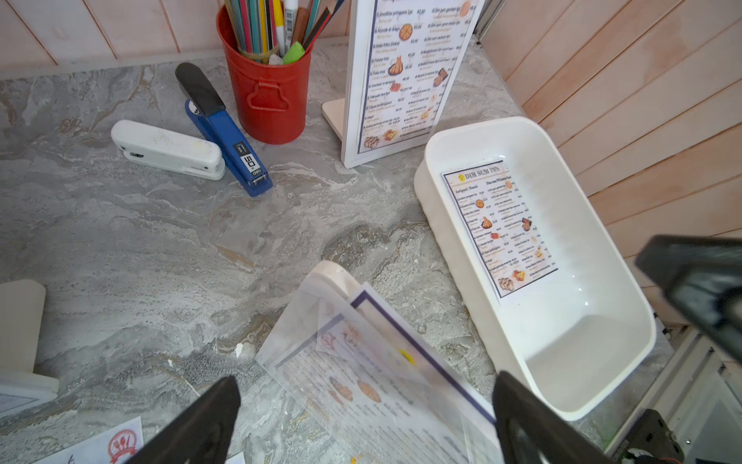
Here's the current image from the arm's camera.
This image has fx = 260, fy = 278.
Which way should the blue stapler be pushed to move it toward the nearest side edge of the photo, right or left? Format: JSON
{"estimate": "left"}
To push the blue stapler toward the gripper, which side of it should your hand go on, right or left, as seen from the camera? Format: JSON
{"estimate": "left"}
